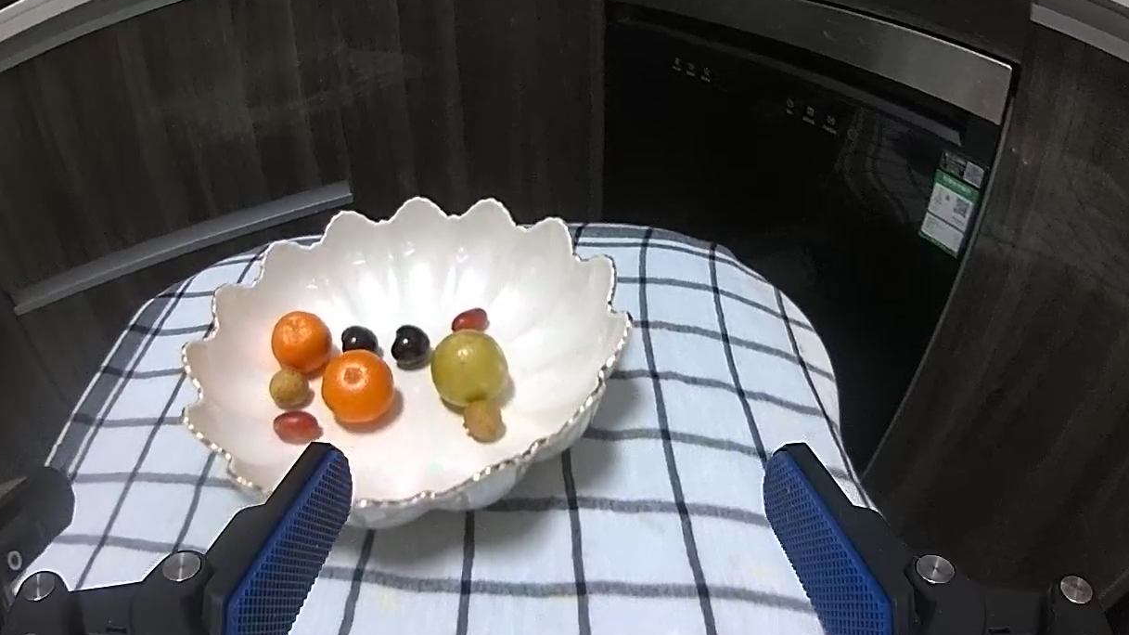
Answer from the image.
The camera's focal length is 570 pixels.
Q: For this image, determine the depth of the green round fruit. Use centimetres. Format: JSON
A: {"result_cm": 33.9}
Q: Let's figure out how wide the green round fruit is. Use centimetres. Format: JSON
A: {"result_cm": 4.6}
Q: Looking at this photo, is the black built-in appliance or the blue-and-white checked cloth farther from where the picture was taken? Format: JSON
A: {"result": "black built-in appliance"}
Q: Along the viewing direction, how far away is the white scalloped bowl (centimetres)? Format: JSON
A: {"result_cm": 41.3}
